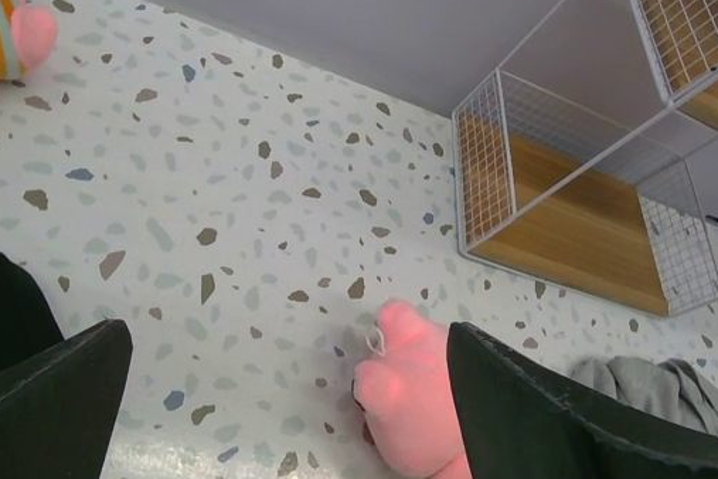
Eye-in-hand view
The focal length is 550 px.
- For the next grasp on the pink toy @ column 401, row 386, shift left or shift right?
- right
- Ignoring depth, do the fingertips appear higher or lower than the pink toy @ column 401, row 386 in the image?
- higher
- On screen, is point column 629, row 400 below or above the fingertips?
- below
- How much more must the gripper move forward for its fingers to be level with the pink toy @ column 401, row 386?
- 10.1 cm
